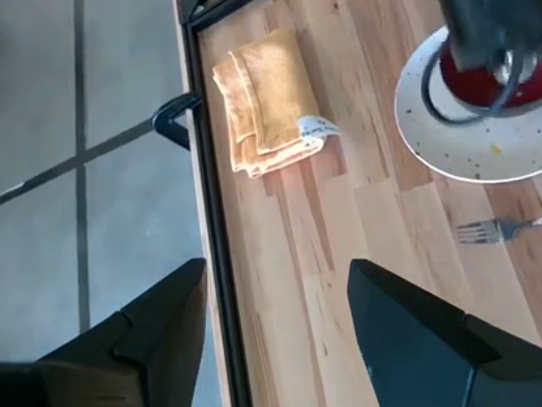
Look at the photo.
With the plate at (506, 153) set to zero depth, the surface at (18, 172) sits at 2003 millimeters.
With the surface at (262, 52) set to zero depth, the surface at (87, 58) sits at 1807 millimeters.
With the surface at (517, 16) set to zero depth, the surface at (317, 63) sits at 360 millimeters.
With the surface at (470, 291) set to zero depth, the surface at (103, 80) sits at 1829 millimeters.
